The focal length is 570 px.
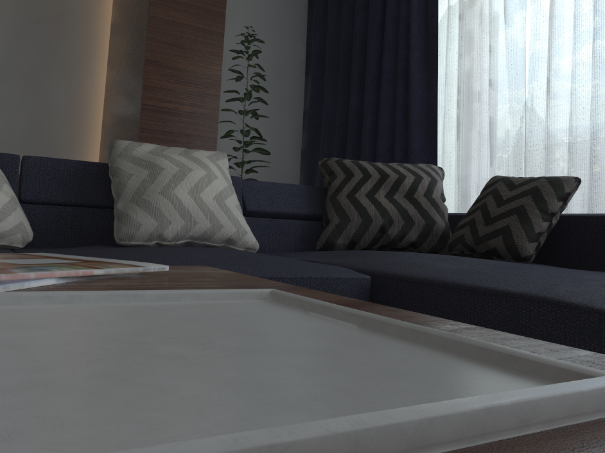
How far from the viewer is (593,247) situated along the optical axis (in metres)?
1.91

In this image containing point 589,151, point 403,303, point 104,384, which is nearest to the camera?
point 104,384

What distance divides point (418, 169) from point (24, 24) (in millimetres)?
2952

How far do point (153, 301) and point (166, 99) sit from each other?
289 centimetres

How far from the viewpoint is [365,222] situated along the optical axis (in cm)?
234

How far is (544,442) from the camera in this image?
0.19 metres

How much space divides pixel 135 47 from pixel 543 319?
9.39ft

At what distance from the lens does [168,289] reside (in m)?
0.55

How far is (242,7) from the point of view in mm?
4475

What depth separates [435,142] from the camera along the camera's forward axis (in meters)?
3.42

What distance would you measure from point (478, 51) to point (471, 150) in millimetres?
599

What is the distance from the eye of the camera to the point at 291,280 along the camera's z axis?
4.56 feet

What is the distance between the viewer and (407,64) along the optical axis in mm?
3692

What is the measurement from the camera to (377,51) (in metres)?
3.91

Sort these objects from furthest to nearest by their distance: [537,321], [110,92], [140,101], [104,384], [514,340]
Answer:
[110,92] > [140,101] > [537,321] > [514,340] > [104,384]

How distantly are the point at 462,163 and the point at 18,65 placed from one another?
9.81ft

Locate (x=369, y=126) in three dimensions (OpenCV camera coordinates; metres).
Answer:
(0.47, -0.70, 3.93)

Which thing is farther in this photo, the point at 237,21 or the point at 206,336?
the point at 237,21

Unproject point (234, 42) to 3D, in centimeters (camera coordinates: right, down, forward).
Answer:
(-55, -148, 445)

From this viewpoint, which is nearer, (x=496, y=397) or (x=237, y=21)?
(x=496, y=397)

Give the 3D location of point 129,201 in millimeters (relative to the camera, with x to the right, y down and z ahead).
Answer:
(-565, -82, 1863)

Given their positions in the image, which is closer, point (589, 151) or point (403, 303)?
point (403, 303)

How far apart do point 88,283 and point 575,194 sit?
2.61 metres
